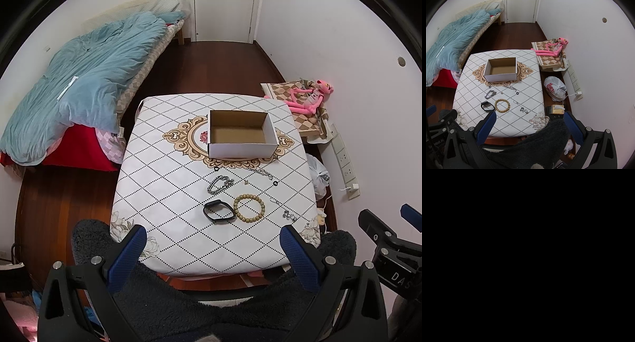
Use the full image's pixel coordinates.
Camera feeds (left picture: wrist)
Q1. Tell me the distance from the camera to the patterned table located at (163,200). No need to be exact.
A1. 394mm

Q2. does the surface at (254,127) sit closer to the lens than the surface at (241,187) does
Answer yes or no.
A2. no

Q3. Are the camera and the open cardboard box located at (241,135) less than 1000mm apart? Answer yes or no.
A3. yes

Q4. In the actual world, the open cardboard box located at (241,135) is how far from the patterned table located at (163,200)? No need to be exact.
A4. 292mm

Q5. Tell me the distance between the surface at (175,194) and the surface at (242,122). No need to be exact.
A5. 289mm

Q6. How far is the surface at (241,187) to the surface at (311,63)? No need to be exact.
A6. 1120mm

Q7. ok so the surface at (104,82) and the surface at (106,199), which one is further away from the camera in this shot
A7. the surface at (106,199)

